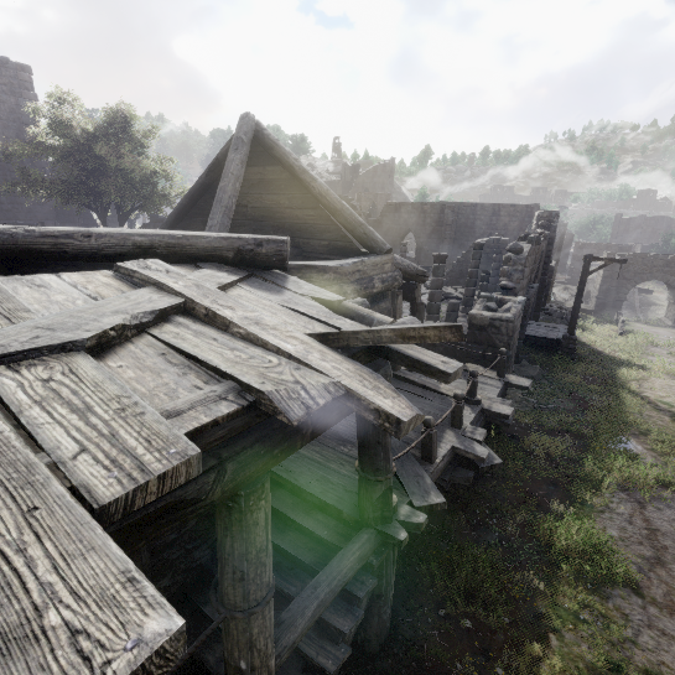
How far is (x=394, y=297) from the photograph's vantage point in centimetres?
959

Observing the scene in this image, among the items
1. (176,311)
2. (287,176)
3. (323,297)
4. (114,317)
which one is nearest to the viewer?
(114,317)

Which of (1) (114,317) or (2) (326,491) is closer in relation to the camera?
(1) (114,317)

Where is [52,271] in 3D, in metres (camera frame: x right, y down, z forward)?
(-4.10, -0.95, 5.62)

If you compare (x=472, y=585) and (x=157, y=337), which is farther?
(x=472, y=585)

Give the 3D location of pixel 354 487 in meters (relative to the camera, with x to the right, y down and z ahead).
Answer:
(0.25, 2.21, 5.83)

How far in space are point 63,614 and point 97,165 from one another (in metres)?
20.9

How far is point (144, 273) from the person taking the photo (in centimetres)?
372

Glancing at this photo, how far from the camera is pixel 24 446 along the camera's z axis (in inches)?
64.4

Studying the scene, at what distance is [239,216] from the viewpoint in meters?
11.4

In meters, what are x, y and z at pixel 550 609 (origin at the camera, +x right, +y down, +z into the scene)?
(3.33, 4.27, 6.24)

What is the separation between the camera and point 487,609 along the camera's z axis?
6391mm

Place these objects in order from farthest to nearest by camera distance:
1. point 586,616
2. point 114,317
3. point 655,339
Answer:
point 655,339 > point 586,616 > point 114,317

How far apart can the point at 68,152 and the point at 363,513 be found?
62.5ft

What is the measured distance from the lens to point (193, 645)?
276cm

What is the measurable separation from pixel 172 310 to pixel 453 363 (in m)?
2.48

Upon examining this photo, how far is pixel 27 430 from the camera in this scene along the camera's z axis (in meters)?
1.73

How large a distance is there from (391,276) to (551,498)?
6.21 metres

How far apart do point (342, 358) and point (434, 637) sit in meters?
5.32

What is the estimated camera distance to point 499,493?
9146 millimetres

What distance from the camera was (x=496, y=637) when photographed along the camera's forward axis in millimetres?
5978

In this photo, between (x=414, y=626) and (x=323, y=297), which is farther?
(x=414, y=626)

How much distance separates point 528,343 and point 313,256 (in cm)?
1473
